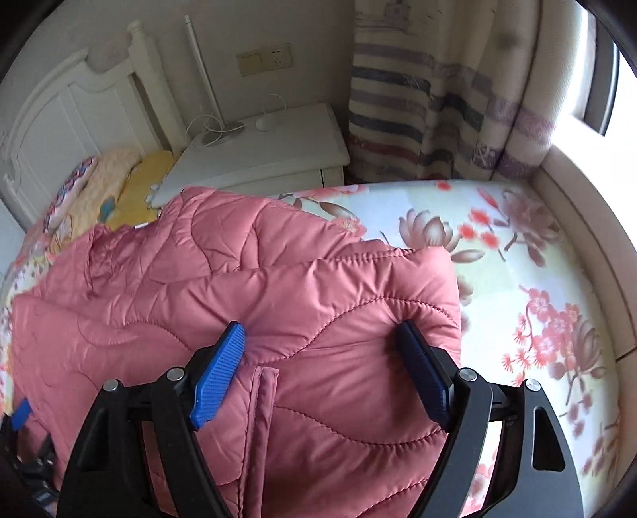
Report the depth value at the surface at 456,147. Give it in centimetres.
I'd estimate 36.0 centimetres.
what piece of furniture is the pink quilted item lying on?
bed
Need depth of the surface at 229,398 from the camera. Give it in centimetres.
The depth is 8.6 centimetres.
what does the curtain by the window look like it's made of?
woven fabric
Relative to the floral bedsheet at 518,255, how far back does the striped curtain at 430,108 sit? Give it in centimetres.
Close to 16.4 centimetres.
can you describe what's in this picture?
a gripper with blue pads is over a pink quilted garment on a floral bed, with a white nightstand, a headboard and a striped curtain behind it.
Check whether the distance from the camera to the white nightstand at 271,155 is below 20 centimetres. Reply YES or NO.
NO.
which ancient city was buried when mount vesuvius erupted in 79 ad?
pompeii (herculaneum was buried too)
